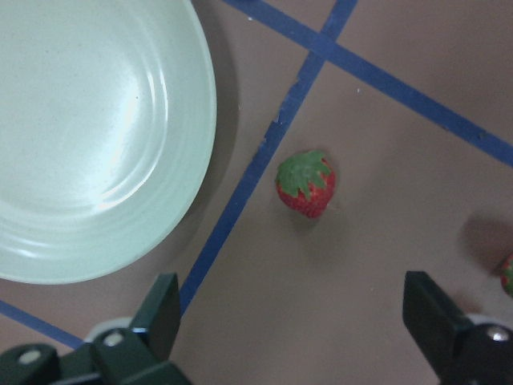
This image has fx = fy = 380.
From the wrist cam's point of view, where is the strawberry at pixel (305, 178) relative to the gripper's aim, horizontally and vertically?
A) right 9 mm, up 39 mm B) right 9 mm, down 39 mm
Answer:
A
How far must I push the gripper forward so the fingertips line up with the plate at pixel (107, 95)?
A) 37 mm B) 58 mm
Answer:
B
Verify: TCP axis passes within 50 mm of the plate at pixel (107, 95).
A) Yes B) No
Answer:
B
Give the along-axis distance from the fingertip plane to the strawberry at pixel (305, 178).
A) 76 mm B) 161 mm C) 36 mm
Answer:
C
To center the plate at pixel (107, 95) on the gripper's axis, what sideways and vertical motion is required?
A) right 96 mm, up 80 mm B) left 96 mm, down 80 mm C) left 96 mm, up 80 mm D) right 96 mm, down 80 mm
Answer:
C
